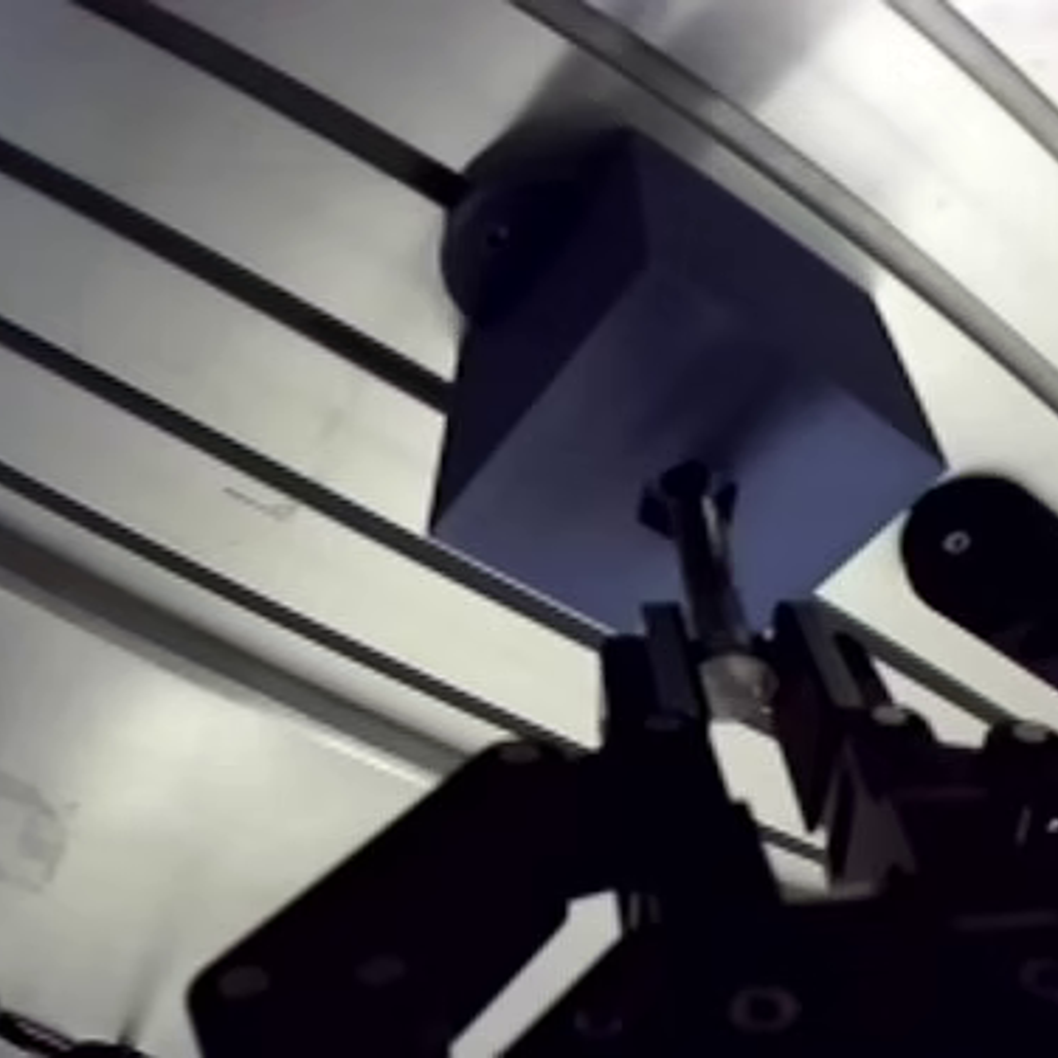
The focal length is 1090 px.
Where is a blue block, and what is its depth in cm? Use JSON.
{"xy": [617, 339], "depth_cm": 18.4}
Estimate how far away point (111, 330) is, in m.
0.266
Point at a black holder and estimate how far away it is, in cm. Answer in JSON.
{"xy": [1020, 583], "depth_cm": 28.7}
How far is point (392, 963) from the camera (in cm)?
9.7
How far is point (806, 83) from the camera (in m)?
0.218
